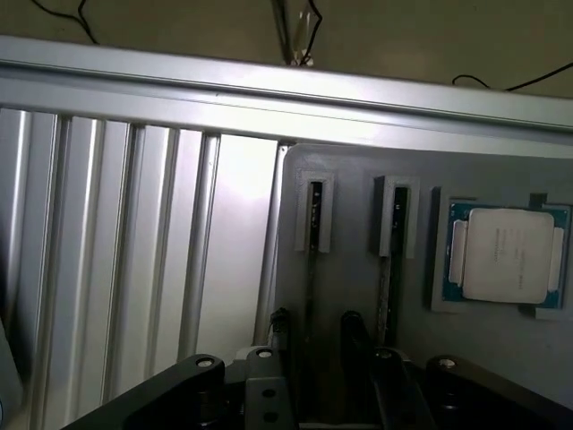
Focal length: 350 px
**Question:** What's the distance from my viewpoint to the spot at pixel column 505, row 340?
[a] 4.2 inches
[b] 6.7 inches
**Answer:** b

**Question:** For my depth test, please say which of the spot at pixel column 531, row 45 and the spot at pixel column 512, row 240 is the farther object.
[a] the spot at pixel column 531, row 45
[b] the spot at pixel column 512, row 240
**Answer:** a

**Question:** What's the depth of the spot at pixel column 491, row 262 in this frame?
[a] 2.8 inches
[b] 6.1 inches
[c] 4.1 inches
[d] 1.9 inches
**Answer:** b

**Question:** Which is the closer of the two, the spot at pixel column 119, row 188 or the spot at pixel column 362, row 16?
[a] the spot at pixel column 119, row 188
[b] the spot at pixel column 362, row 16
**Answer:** a

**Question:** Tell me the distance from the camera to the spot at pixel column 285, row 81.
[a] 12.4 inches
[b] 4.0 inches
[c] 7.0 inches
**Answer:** c

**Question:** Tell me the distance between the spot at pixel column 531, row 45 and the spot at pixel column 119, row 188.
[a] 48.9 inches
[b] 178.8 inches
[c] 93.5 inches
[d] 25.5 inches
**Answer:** a

